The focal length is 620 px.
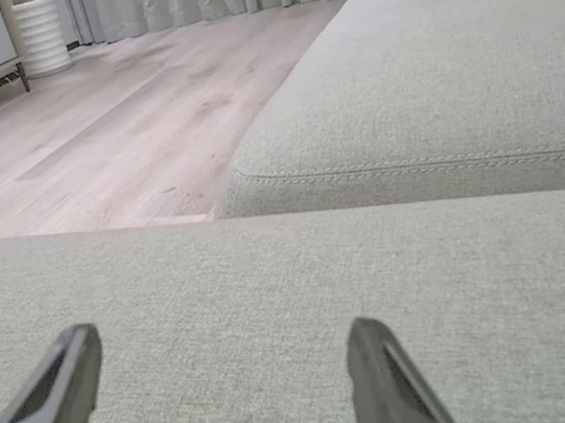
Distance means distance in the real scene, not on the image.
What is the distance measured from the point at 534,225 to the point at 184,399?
17.2cm

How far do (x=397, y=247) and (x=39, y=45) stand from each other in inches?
125.42

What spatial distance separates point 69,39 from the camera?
3810 millimetres

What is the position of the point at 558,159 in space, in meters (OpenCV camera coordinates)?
(0.190, -0.034, 0.457)

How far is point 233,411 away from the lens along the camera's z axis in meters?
0.19

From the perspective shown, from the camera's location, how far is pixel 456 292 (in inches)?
9.28

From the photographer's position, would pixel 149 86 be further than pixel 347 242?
Yes

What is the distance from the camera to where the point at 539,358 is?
19.2 cm

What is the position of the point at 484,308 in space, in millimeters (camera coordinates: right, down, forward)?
(70, 34, 221)

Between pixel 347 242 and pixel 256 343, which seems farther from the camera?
pixel 347 242

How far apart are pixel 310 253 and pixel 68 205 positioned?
129.1 centimetres

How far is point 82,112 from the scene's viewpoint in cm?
230.0

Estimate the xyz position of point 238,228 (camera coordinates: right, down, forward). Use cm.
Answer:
(-2.4, 1.0, 34.0)

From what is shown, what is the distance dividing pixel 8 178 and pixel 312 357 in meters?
1.77

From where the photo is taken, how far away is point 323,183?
50.2 centimetres

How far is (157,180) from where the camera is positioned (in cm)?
150.4

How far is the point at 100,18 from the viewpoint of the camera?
148.12 inches

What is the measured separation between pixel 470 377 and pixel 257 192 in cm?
34.9

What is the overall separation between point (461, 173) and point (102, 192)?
1.19m

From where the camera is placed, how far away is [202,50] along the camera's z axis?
2903 mm

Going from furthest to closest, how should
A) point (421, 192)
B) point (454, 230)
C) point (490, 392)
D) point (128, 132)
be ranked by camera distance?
1. point (128, 132)
2. point (421, 192)
3. point (454, 230)
4. point (490, 392)

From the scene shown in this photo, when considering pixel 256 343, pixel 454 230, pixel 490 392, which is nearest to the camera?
pixel 490 392

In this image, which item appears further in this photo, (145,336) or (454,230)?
(454,230)
